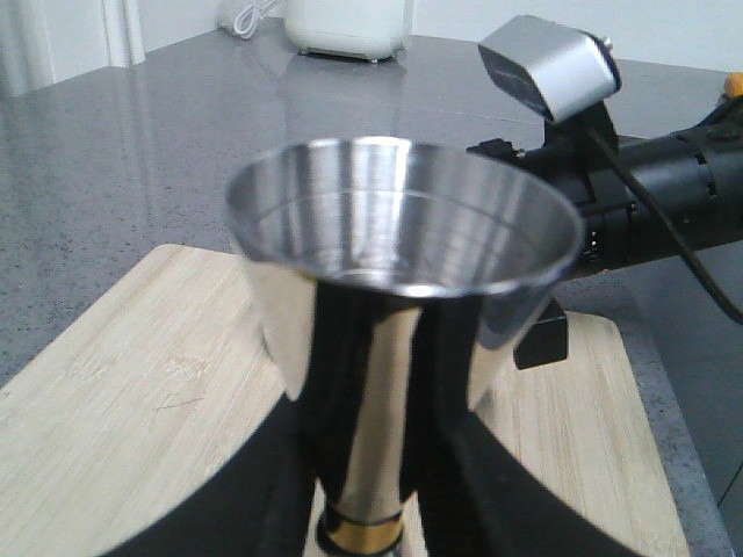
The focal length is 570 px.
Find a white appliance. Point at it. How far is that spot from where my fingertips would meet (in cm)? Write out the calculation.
Where the fingertips would meet: at (370, 417), depth ~ 11.6 cm
White appliance: at (350, 23), depth ~ 90.4 cm
Ahead = object depth - fingertip depth = 90.4 - 11.6 = 78.8 cm
Right of the fingertips ~ -3.5 cm
Down from the fingertips ~ -39.7 cm
Straight-line distance = sqrt(ahead**2 + right**2 + down**2) = sqrt(78.8**2 + (-3.5)**2 + (-39.7)**2) = 88.3 cm
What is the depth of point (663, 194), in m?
0.249
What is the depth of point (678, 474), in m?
0.262
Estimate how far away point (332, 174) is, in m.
0.095
